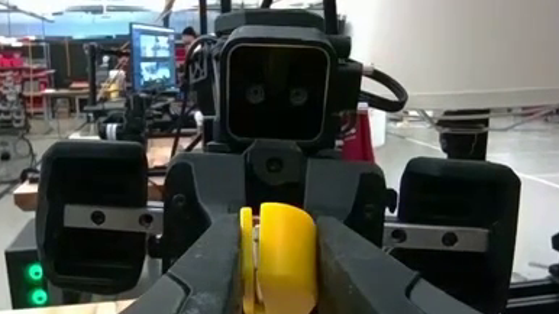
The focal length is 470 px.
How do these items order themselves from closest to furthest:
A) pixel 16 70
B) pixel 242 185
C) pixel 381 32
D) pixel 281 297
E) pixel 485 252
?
pixel 281 297
pixel 242 185
pixel 485 252
pixel 381 32
pixel 16 70

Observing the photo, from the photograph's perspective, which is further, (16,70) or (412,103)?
(16,70)

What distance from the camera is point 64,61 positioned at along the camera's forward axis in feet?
17.273

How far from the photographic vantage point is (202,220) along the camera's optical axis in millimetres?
166

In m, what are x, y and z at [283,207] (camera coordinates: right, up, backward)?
(0.000, -0.011, -0.100)

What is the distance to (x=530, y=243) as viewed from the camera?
2.765 meters

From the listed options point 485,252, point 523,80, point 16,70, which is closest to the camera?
point 485,252

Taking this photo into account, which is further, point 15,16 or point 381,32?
point 15,16

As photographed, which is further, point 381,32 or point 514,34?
point 381,32

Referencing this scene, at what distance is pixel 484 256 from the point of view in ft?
0.628

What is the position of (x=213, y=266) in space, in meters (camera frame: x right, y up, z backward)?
(-0.011, -0.018, -0.077)

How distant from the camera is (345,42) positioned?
20.9 cm

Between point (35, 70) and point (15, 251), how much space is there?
419.8 centimetres

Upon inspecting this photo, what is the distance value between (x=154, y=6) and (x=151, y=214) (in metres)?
5.770

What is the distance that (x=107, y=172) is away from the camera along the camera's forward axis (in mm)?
188

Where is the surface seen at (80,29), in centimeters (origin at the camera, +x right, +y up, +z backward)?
(-237.5, 151.9, -539.5)

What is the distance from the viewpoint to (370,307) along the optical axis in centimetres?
7.3

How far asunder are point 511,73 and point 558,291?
561mm

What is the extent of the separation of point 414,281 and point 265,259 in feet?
0.096

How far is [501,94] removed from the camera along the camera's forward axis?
0.454 m

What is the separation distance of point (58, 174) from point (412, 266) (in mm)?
150

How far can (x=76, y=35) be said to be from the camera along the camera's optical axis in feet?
17.731

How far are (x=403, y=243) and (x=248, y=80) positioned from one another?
0.306ft
